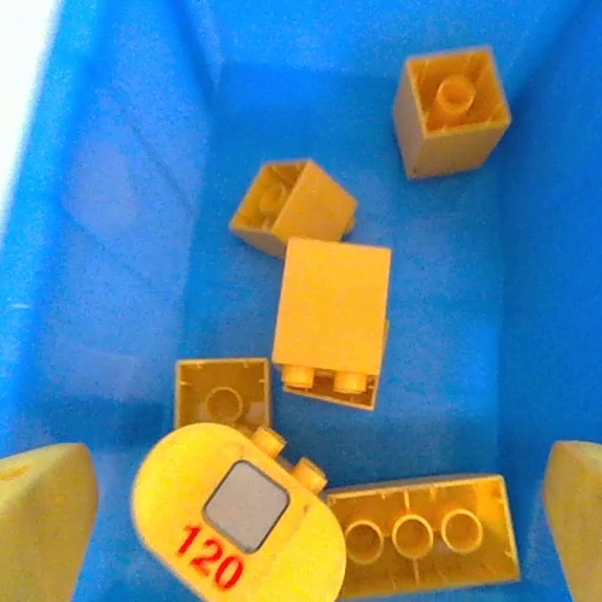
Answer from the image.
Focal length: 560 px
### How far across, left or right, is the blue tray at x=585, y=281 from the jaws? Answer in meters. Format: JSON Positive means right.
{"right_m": 0.073}

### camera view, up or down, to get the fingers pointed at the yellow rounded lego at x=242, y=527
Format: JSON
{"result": "down"}

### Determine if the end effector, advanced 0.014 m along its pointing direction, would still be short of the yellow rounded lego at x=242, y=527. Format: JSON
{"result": true}

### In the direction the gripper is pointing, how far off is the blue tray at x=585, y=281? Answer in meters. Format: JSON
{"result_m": 0.064}

